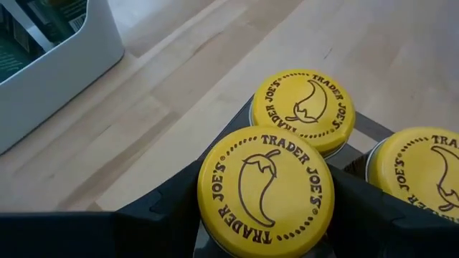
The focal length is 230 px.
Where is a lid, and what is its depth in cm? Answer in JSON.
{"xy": [267, 193], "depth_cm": 7.7}
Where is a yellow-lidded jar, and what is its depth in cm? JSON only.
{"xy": [413, 161], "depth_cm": 9.7}
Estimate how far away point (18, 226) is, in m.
0.035
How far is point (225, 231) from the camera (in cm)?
7.2
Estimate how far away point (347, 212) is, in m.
0.075
